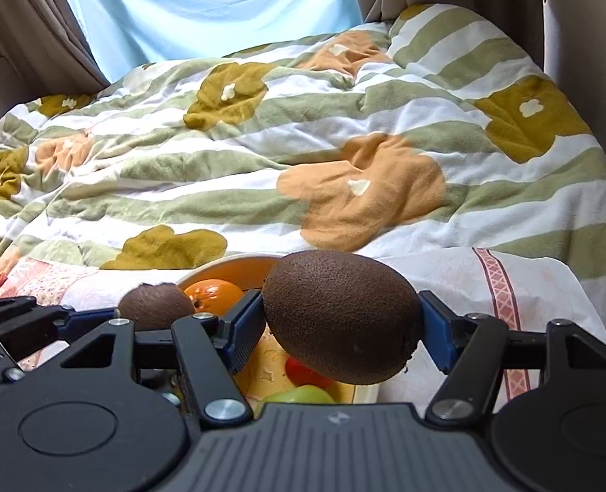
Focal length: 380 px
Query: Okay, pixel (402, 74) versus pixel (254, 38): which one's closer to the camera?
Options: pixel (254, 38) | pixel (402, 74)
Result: pixel (402, 74)
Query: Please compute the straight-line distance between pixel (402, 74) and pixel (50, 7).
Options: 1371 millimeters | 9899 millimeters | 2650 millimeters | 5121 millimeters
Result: 1371 millimeters
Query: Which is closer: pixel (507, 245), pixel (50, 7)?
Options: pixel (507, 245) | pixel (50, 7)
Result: pixel (507, 245)
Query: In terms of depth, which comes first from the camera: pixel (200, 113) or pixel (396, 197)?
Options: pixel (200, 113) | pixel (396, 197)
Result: pixel (396, 197)
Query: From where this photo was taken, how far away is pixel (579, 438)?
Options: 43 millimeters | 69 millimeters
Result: 43 millimeters
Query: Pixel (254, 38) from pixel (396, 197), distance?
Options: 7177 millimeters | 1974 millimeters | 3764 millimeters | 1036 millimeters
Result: 1036 millimeters
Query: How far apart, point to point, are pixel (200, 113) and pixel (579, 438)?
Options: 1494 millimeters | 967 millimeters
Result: 967 millimeters
